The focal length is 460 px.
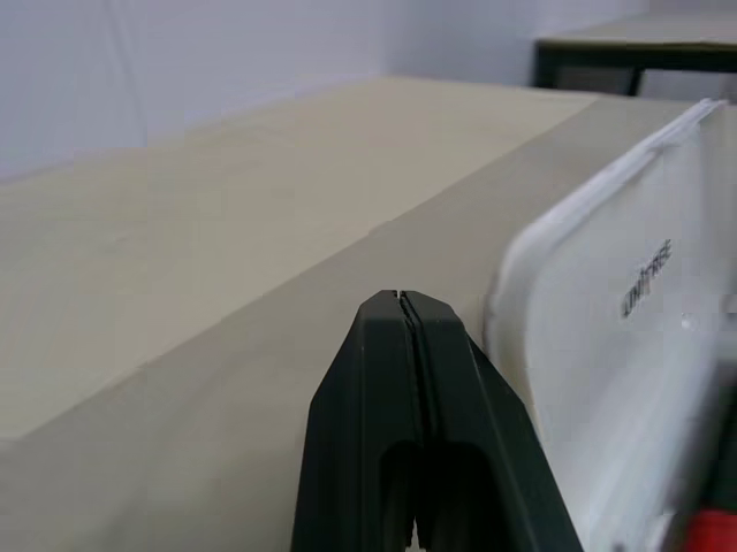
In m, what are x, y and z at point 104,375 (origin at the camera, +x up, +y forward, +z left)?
(-0.046, 0.211, 0.124)

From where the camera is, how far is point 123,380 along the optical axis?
20.9 centimetres

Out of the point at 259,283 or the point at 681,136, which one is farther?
the point at 259,283

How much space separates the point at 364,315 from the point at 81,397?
183 millimetres

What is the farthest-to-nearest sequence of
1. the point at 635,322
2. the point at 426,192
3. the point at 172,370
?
the point at 426,192 > the point at 172,370 > the point at 635,322

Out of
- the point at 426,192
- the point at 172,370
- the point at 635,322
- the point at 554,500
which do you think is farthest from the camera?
the point at 426,192

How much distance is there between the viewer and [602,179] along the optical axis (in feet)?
0.365

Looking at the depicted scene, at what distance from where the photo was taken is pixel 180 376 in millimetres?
211

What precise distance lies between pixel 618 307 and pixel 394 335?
0.083 meters

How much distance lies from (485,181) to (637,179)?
0.273m

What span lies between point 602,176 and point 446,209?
0.230 meters

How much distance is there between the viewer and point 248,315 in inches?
9.44

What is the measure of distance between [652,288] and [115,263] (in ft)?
0.988

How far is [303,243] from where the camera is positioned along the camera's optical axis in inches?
12.11

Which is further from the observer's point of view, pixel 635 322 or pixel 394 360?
pixel 635 322

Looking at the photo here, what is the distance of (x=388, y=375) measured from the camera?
64mm

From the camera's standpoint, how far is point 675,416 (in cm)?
16.4

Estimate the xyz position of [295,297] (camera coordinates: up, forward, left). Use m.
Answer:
(-0.011, 0.252, 0.040)

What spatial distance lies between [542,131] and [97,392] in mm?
490

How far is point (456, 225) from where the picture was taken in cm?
31.8

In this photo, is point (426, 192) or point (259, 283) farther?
point (426, 192)

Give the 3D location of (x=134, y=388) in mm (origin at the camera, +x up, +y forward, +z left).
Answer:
(-50, 205, 107)

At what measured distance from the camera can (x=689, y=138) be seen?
14.5 cm
